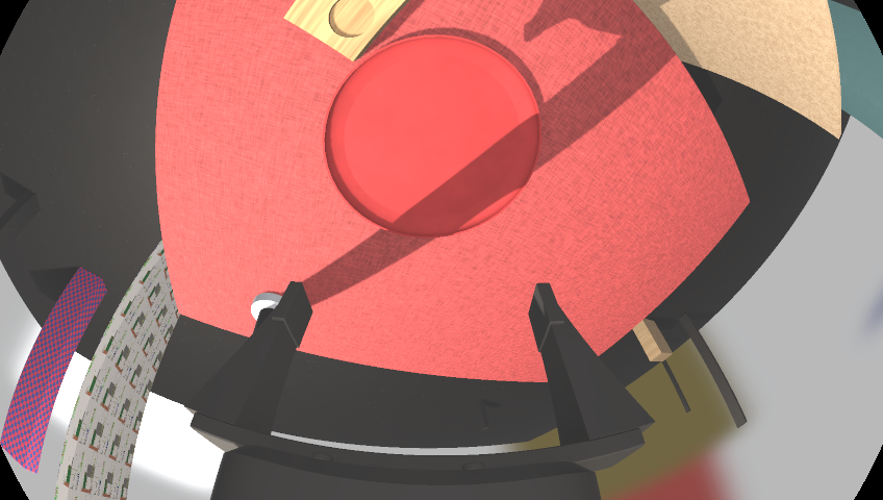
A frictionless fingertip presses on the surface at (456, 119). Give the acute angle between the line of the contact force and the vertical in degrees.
Approx. 0 degrees

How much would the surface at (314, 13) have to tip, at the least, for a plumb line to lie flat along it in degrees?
Approx. 90 degrees

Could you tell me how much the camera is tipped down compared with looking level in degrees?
Approx. 49 degrees

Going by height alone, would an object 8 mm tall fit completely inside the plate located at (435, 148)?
Yes

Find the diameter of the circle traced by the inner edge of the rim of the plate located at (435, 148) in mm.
Approx. 253 mm

